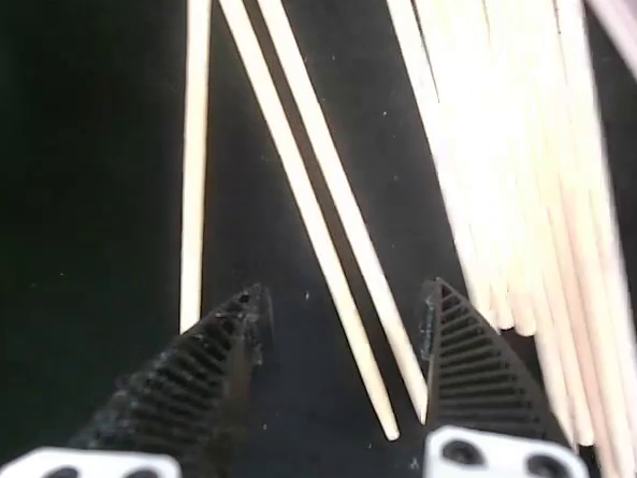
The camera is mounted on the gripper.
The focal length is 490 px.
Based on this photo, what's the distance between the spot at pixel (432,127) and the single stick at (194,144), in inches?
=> Straight line: 2.7 in.
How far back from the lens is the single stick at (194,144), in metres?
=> Its depth is about 0.140 m.
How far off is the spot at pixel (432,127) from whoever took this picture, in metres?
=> Roughly 0.141 m from the viewpoint.
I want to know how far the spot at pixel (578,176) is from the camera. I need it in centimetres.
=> It's about 14.3 cm away.
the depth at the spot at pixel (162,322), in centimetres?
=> About 15.6 cm from the camera.
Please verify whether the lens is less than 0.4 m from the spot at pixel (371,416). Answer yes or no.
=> yes
